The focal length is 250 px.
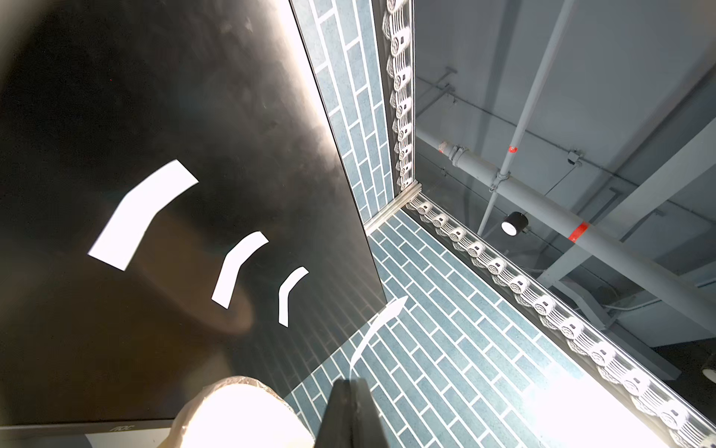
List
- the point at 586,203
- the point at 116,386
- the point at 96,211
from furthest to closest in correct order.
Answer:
the point at 586,203
the point at 116,386
the point at 96,211

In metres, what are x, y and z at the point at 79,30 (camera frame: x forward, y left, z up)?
(0.113, 0.121, 0.089)

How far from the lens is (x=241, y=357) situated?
34.8cm

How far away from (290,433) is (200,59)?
384 mm

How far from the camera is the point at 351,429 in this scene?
0.07m

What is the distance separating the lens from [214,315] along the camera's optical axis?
269 mm

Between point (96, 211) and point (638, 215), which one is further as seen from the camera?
point (638, 215)

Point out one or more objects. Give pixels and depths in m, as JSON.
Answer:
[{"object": "black monitor", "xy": [155, 96], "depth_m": 0.140}]

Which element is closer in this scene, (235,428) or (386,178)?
(235,428)

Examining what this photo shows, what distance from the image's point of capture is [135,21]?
0.12 metres

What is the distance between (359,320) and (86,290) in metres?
0.43

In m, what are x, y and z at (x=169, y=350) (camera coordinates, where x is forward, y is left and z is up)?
(0.260, 0.186, -0.106)

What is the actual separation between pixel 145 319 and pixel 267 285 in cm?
11.1

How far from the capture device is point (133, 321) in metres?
0.21

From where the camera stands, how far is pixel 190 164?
170 mm

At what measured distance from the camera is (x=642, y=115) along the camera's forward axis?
1688mm

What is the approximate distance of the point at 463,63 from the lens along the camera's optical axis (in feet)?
7.72

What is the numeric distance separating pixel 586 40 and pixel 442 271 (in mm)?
1997
